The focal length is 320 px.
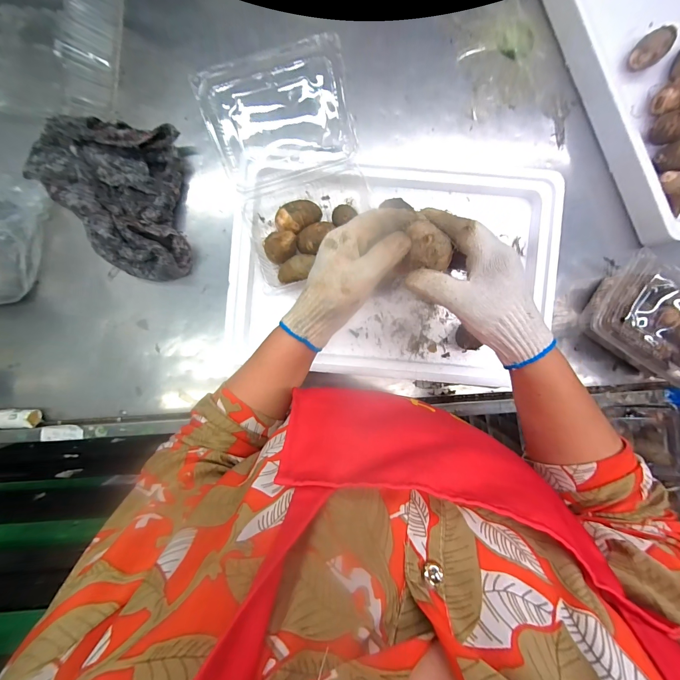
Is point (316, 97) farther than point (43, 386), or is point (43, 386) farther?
point (43, 386)

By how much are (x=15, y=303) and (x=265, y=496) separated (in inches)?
21.17

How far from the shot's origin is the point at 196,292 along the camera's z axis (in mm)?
485

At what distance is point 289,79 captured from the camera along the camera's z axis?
380mm

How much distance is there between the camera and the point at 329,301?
0.289 meters

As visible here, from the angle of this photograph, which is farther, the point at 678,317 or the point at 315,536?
the point at 678,317

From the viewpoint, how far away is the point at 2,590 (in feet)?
0.963

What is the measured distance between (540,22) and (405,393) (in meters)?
0.575

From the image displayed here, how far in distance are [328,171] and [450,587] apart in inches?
17.04

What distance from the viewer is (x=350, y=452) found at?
0.713ft

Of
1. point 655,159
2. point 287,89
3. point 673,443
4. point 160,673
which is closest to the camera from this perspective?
point 160,673

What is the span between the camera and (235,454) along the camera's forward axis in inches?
12.01

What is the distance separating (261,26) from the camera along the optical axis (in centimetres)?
47.9

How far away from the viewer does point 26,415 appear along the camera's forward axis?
455mm

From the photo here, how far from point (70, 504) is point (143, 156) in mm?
521

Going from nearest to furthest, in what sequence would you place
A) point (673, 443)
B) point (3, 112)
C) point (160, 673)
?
point (160, 673) < point (3, 112) < point (673, 443)

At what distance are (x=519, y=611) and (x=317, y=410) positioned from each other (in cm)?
17.2

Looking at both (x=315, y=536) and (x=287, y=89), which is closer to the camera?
(x=315, y=536)

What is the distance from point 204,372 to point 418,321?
332 millimetres

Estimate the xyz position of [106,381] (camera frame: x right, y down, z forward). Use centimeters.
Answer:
(-35.3, 6.3, 48.4)

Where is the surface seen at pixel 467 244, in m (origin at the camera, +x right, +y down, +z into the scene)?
(0.114, -0.085, 0.286)

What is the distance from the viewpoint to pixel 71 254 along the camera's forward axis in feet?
1.627

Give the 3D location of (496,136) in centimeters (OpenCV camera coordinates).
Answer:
(23.0, -30.0, 47.1)
